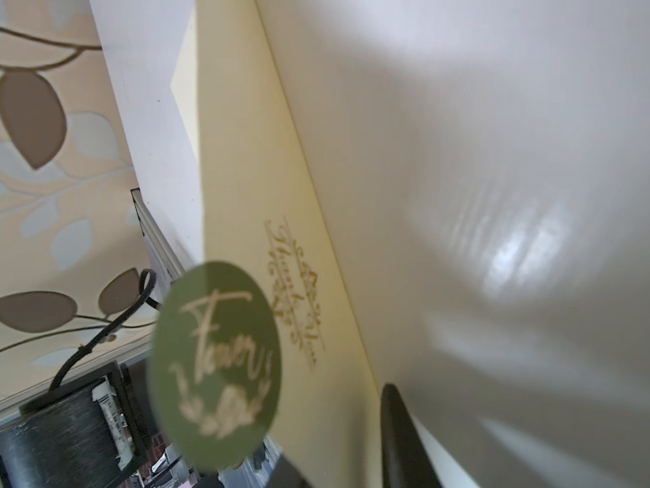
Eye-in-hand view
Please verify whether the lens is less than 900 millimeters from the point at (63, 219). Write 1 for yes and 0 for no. 1
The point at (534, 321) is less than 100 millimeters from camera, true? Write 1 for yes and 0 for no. 1
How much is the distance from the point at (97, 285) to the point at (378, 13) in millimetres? 646 millimeters
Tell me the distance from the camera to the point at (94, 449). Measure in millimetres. 270 millimeters
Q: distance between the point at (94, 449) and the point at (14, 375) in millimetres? 419 millimeters
